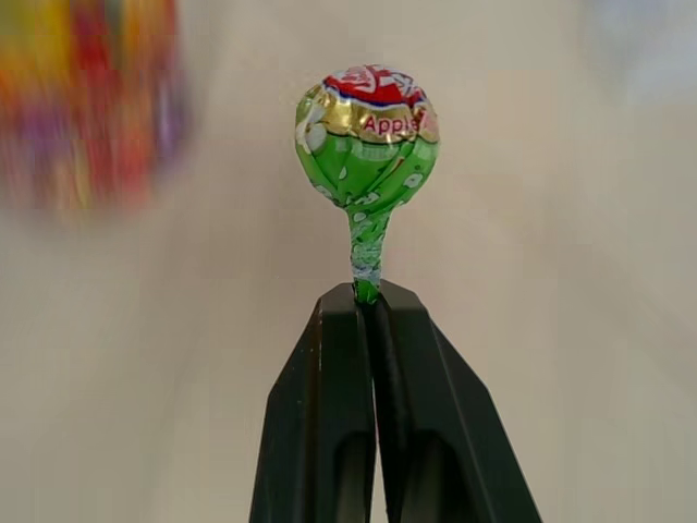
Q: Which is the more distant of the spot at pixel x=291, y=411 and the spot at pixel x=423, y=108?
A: The spot at pixel x=423, y=108.
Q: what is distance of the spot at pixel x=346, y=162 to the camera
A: Around 0.079 m.
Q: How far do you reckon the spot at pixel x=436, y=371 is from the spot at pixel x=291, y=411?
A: Around 0.023 m.
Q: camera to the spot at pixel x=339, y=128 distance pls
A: Around 0.079 m.
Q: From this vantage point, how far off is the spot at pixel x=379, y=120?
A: Around 0.079 m.
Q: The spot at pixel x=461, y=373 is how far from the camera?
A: Around 0.068 m.
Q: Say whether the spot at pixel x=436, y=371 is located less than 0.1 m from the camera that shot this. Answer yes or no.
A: Yes.
